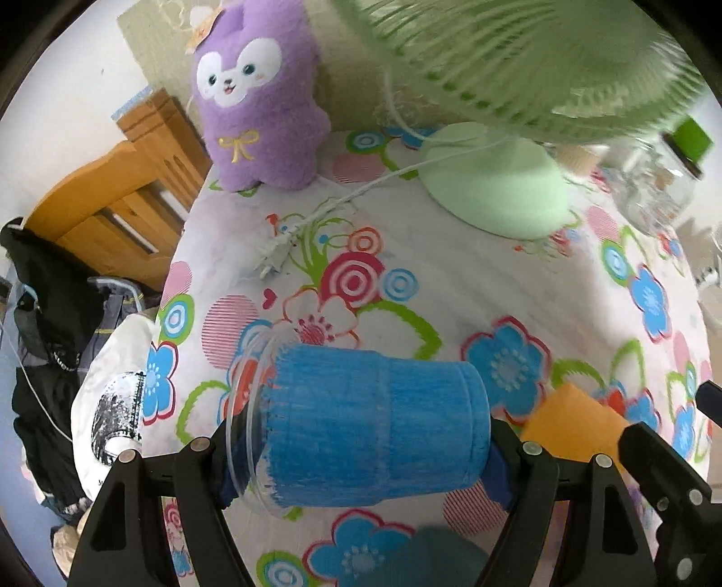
> Point x=339, y=295 and point x=341, y=118: which one is nearer to the camera?
point x=339, y=295
> Point x=367, y=80 and point x=212, y=109: which one is nearer to the camera?
point x=212, y=109
> Point x=364, y=217 and point x=408, y=378: which one is nearer to the camera?
point x=408, y=378
